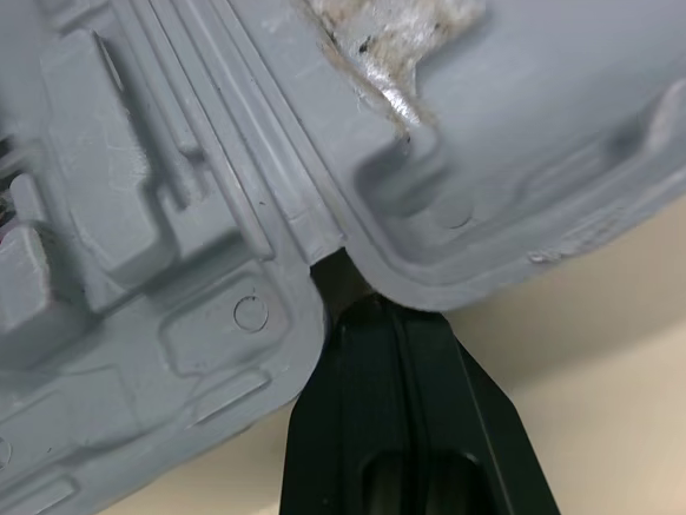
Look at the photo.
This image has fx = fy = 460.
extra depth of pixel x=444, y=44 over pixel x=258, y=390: 2.5 cm
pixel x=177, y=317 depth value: 9.8 cm
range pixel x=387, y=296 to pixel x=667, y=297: 5.8 cm
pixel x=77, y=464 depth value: 8.5 cm
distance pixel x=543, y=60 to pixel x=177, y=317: 9.5 cm
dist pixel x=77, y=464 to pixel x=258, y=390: 4.0 cm
